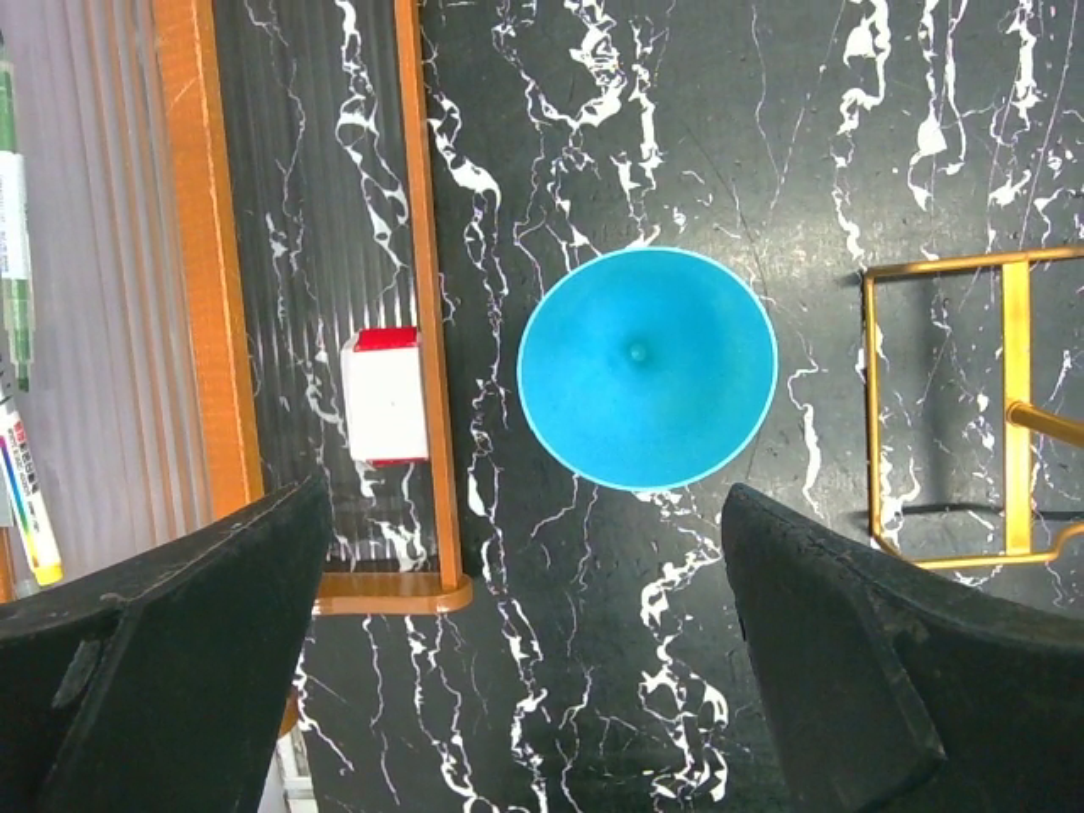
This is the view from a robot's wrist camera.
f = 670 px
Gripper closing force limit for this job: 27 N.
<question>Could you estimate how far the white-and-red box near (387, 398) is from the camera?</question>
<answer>0.385 metres.</answer>
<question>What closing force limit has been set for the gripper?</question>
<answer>The closing force limit is 27 N.</answer>
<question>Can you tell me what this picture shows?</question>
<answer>Seen from above, two dark gripper fingers reach over a black, white-veined surface with a round blue object, a wooden rack holding a small white and red item, some markers, and a gold metal frame.</answer>
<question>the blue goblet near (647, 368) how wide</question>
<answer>0.086 metres.</answer>
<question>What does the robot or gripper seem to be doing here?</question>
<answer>It seems to be lining up its open fingers to pick something up, though the exact task isn't clear.</answer>
